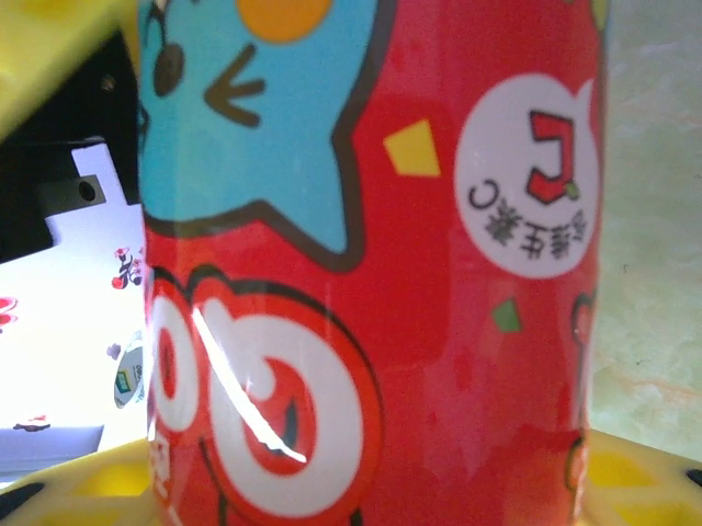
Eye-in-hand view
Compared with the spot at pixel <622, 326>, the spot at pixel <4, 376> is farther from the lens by 35.7 centimeters.
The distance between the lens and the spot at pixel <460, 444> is 5.8 centimeters.
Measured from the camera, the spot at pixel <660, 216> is 19.0 centimeters away.
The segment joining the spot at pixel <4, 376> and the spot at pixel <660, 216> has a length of 71.0 centimeters.
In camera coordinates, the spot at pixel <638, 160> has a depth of 20.2 centimeters.
